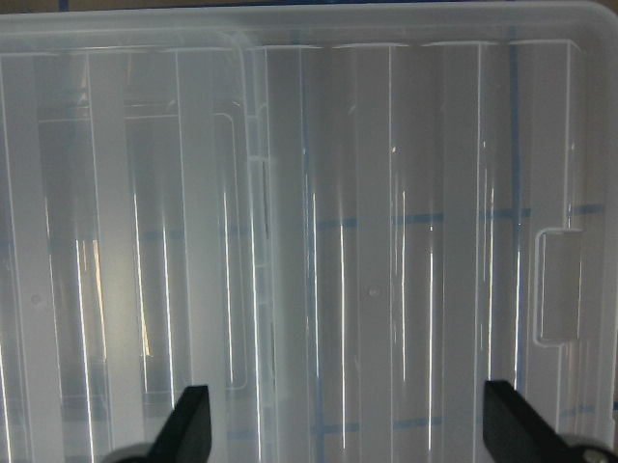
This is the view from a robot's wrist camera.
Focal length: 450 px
Question: Determine whether the spot at pixel [558, 437] is positioned at a distance of less than 0.08 m from the camera.
Answer: no

Question: How far is the spot at pixel [190, 409] from where the picture was taken?
Answer: 0.127 m

Question: The spot at pixel [530, 430] and the spot at pixel [183, 388]: how much farther off is the second one?
Answer: 0.207 m

